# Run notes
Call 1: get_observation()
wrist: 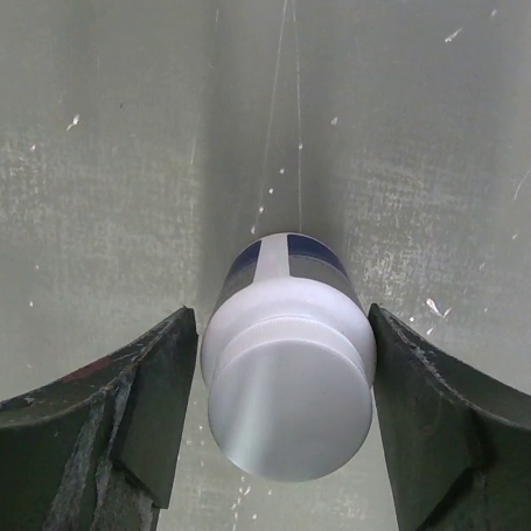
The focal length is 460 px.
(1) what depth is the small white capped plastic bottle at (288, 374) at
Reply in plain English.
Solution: That's 10.4 cm.
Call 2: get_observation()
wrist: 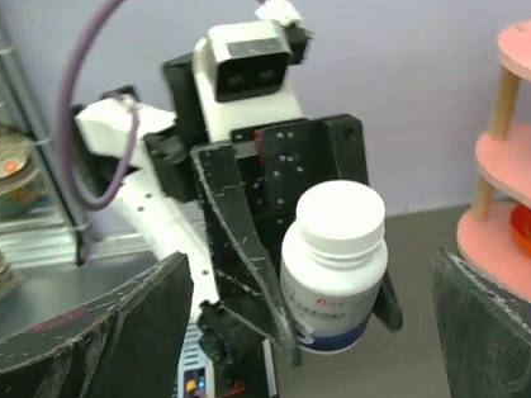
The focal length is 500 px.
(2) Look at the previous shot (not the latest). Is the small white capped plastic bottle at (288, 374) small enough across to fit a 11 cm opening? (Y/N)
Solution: Y
